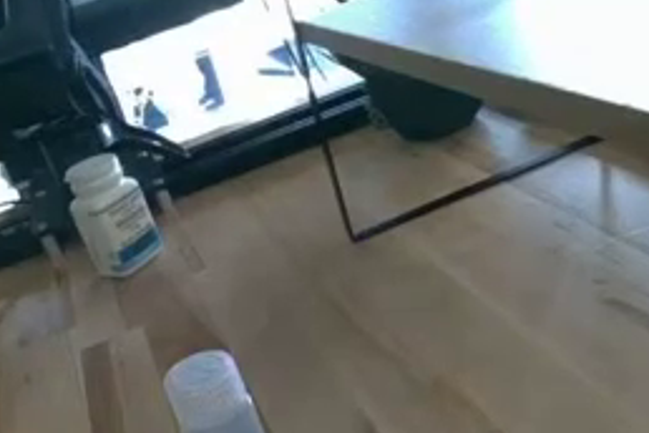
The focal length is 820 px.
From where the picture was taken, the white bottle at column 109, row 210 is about 58.9 cm away.
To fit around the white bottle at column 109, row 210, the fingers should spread 5.2 cm.
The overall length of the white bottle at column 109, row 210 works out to 8.9 cm.
